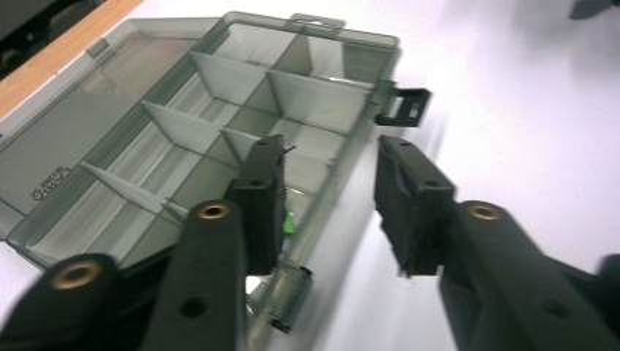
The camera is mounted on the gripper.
**Question:** So how far away from us is point (571, 227) in this picture?
**Answer:** Somewhere near 15.7 centimeters.

**Question:** Tell me the distance from the viewpoint to point (193, 259).
**Answer:** Estimated at 6.1 centimeters.

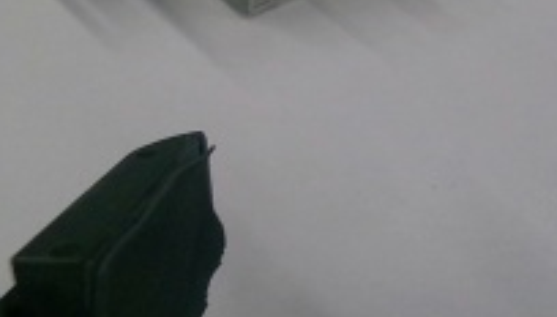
**Question:** So how far away from us is point (301, 146) in this picture?
**Answer:** Somewhere near 17.1 centimeters.

**Question:** Tell me the distance from the viewpoint to point (61, 77).
**Answer:** Estimated at 17.7 centimeters.

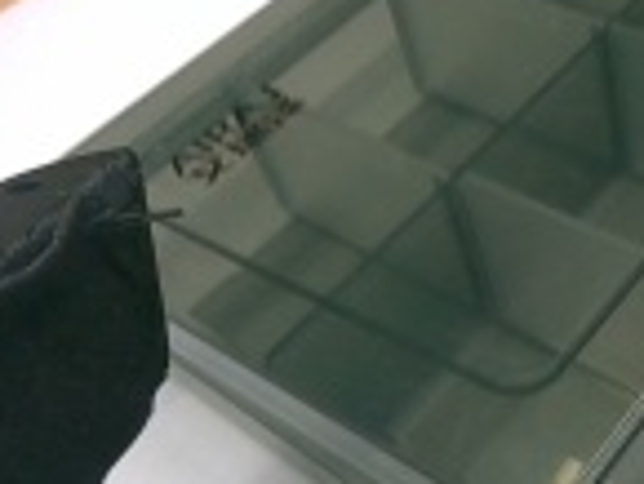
**Question:** So how far away from us is point (575, 406) in this picture?
**Answer:** Somewhere near 17.5 centimeters.

**Question:** Tell me the distance from the viewpoint to point (157, 64).
**Answer:** Estimated at 30.6 centimeters.

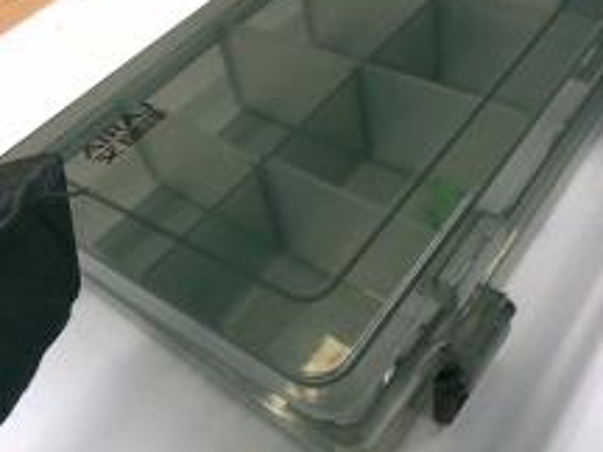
**Question:** So how far away from us is point (286, 115) in this picture?
**Answer:** Somewhere near 23.6 centimeters.

**Question:** Tell me the distance from the viewpoint to point (96, 68).
**Answer:** Estimated at 29.2 centimeters.

